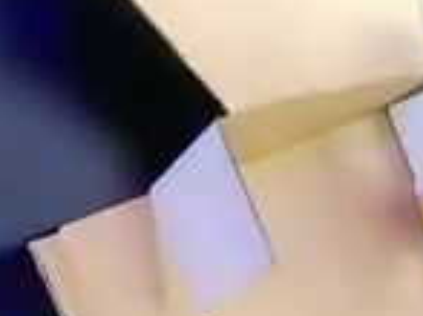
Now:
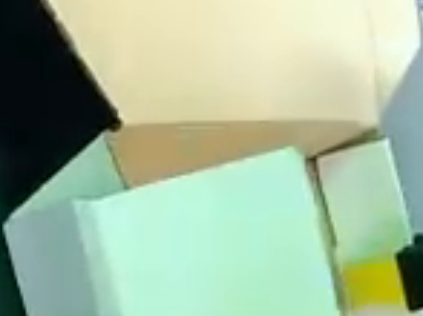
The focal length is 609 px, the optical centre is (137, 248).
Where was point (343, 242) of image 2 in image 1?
[421, 178]
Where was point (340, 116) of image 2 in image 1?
[404, 70]
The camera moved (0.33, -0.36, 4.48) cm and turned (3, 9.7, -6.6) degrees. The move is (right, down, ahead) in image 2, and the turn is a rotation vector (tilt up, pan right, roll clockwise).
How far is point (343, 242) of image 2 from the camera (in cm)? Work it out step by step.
Match in image 1: (421, 178)
Lens distortion: too large to triangulate
Depth ≈ 28.0 cm
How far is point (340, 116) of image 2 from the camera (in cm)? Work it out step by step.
Match in image 1: (404, 70)
Lens distortion: too large to triangulate
Depth ≈ 21.2 cm
